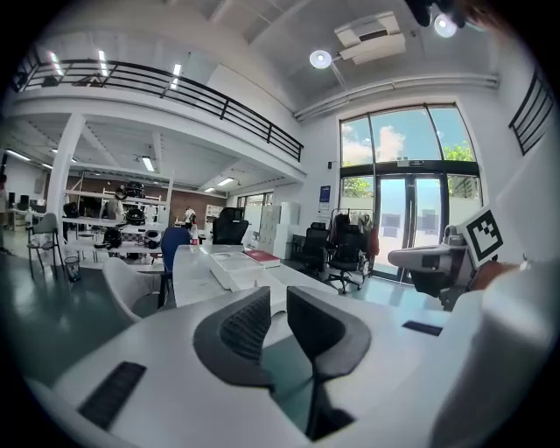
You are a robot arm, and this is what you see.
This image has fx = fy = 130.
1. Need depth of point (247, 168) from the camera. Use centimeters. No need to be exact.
It's 376 cm away.
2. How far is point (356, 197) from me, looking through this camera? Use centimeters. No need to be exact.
About 313 cm.
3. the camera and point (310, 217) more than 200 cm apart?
yes
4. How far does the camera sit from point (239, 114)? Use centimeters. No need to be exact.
245 cm from the camera.
